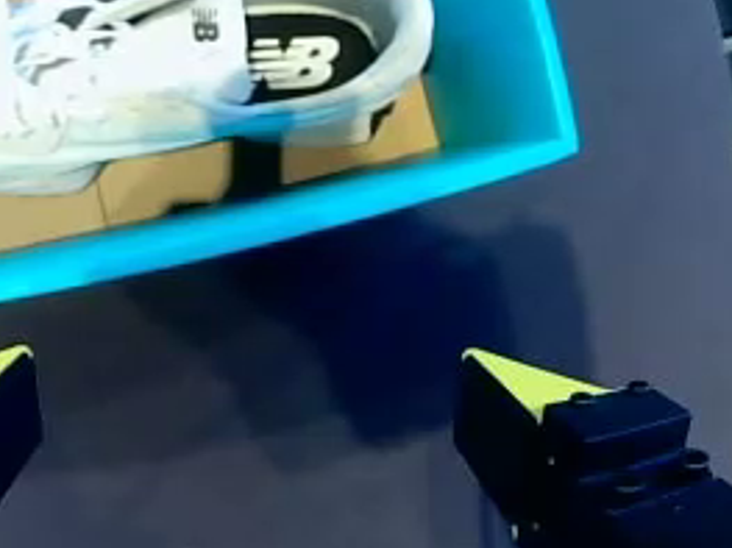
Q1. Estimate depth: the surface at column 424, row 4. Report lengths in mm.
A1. 229

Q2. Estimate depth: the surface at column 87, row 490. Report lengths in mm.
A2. 347

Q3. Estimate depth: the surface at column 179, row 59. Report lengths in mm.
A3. 217

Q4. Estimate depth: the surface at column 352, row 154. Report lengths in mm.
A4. 351

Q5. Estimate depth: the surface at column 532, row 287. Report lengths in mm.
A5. 409

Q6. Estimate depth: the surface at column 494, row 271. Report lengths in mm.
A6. 398

